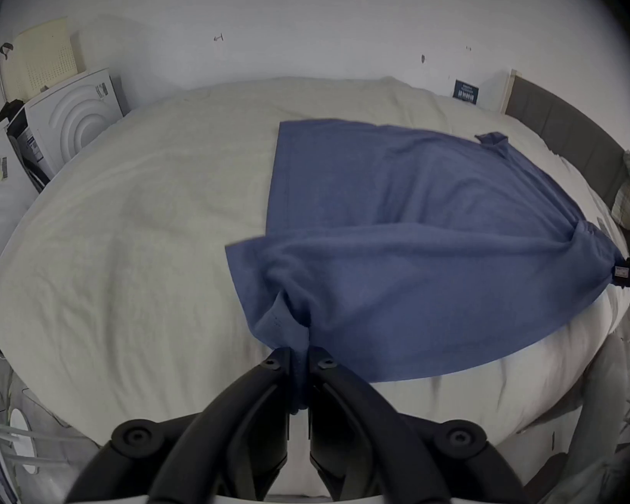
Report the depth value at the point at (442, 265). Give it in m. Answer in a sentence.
The distance between the lens and the point at (442, 265) is 0.167 m.
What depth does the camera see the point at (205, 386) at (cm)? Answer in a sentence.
The point at (205, 386) sits 11.1 cm from the camera.
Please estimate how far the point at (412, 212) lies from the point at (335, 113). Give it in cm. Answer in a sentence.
The point at (412, 212) and the point at (335, 113) are 29.1 cm apart.
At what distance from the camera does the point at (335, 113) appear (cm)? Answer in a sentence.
From the lens, the point at (335, 113) is about 37.6 cm away.
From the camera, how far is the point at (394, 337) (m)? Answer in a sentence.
In this image, the depth of the point at (394, 337) is roughly 0.136 m.
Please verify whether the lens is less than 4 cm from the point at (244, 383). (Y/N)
N.
